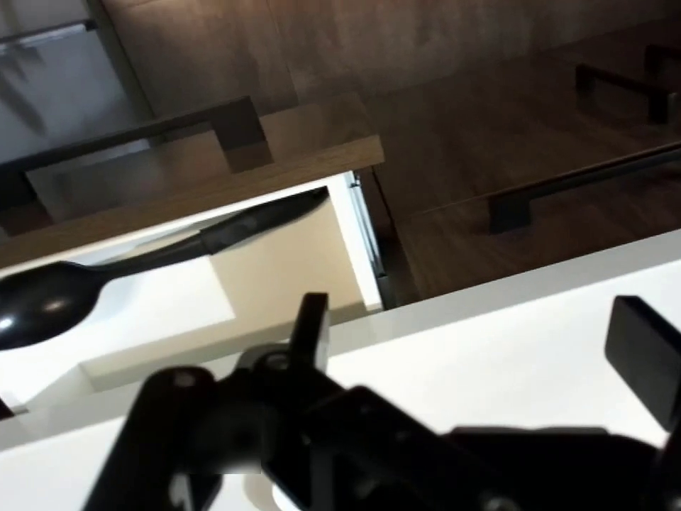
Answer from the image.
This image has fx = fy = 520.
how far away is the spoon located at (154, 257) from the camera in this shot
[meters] 0.433 m
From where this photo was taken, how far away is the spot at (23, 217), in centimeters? 41.5 cm
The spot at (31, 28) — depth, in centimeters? 76.2 cm
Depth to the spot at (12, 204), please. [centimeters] 45.1 cm
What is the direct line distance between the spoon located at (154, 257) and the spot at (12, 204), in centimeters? 13.1 cm
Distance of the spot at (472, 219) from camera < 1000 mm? yes
